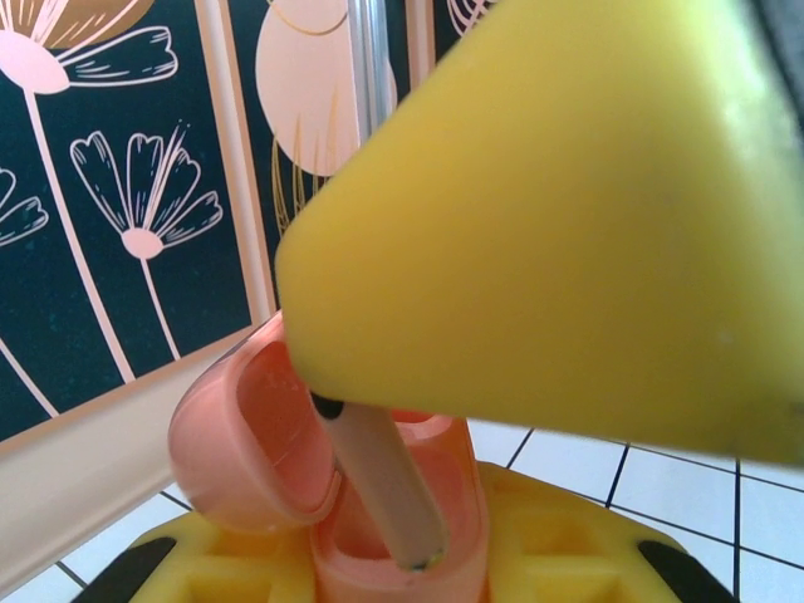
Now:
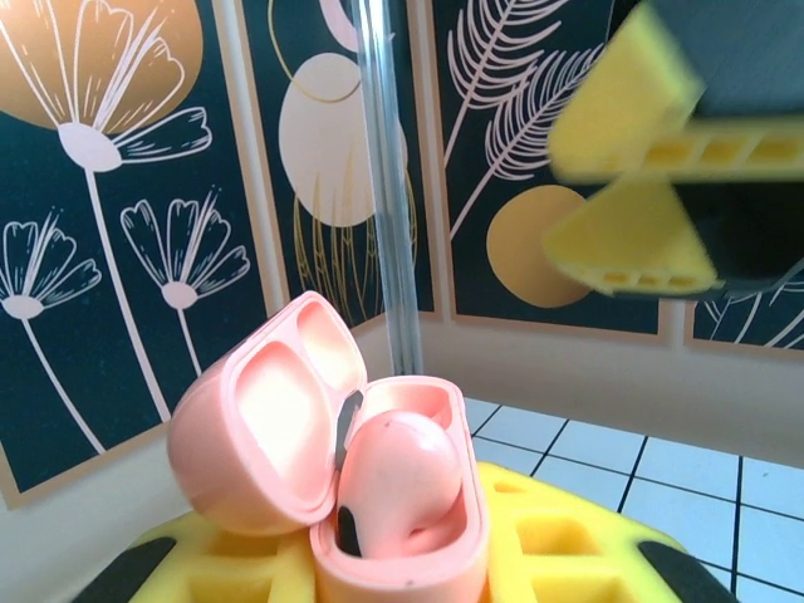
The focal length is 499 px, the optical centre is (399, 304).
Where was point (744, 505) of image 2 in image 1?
[744, 476]
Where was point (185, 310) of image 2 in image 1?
[149, 261]
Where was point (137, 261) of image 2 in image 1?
[92, 203]
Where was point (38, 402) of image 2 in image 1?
out of view
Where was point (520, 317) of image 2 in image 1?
hidden
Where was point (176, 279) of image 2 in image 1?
[138, 225]
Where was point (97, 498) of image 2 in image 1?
[51, 465]
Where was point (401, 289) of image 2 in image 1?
hidden
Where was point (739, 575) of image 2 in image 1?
[741, 550]
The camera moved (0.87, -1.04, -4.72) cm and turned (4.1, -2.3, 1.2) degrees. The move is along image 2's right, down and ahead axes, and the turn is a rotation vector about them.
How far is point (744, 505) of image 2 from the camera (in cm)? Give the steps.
In image 1: (744, 476)
Lens distortion: small
Corrected for the turn = (744, 476) rotated by (-4.1, 2.3, -1.2) degrees = (789, 515)
Disparity in x = 789 − 744 = 45 px
Pixels from centre = 789 − 399 = 390 px
Depth = (focal length × move right − pixels from centre × move ahead) ÷ disparity = (499 × 0.87 − 390 × (-4.72)) ÷ 45 = (434.13 − (-1840.8)) ÷ 45 = 2274.93 ÷ 45 = 50.6 cm
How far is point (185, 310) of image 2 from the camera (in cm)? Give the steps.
In image 1: (149, 261)
Lens distortion: small
Corrected for the turn = (149, 261) rotated by (-4.1, 2.3, -1.2) degrees = (174, 302)
Disparity in x = 174 − 185 = -11 px
Pixels from centre = 174 − 399 = -225 px
Depth = (focal length × move right − pixels from centre × move ahead) ÷ disparity = (499 × 0.87 − (-225) × (-4.72)) ÷ (-11) = (434.13 − 1062) ÷ (-11) = -627.87 ÷ (-11) = 57.1 cm
